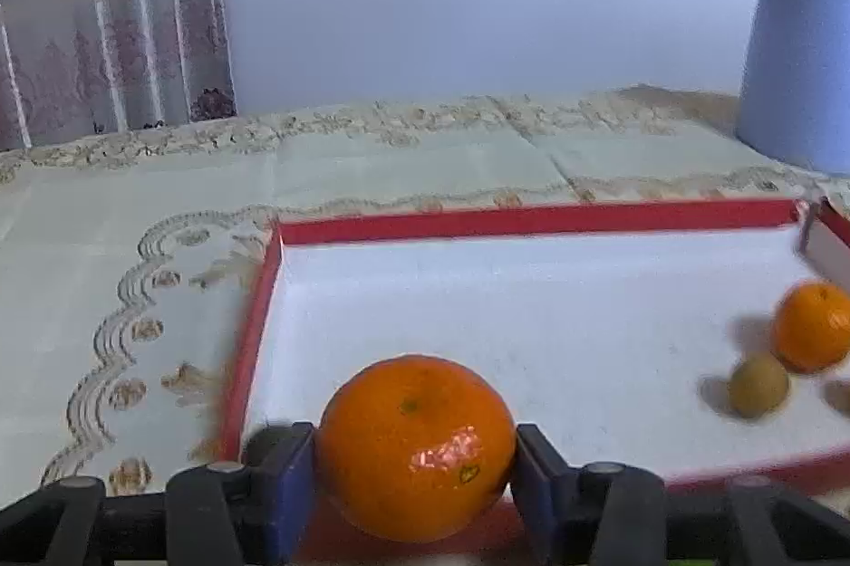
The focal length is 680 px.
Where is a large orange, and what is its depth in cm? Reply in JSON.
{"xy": [414, 441], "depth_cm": 13.0}
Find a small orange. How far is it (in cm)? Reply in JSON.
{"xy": [816, 322], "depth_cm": 26.1}
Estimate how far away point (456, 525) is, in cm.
13.1
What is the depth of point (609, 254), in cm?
35.8
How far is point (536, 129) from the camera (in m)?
0.58
